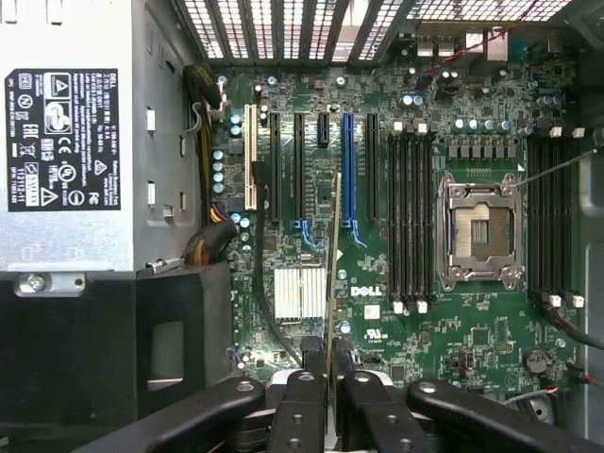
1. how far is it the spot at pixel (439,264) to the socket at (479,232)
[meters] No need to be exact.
0.05
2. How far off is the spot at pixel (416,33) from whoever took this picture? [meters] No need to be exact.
0.30
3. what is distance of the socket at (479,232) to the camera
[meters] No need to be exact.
0.32
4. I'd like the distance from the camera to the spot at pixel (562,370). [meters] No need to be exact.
0.33
